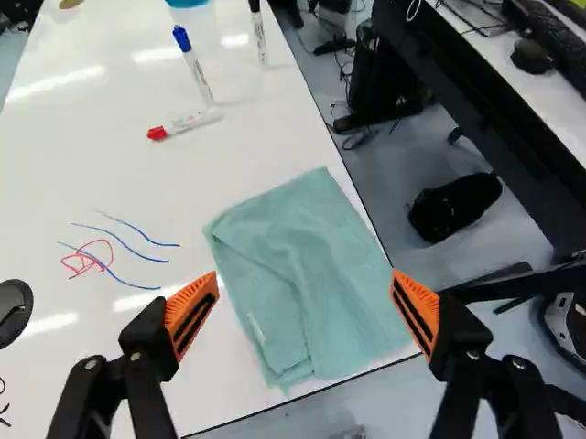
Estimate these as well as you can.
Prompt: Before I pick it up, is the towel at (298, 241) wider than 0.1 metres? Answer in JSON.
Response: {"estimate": true}

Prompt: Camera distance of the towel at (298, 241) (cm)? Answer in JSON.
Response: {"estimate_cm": 27.2}

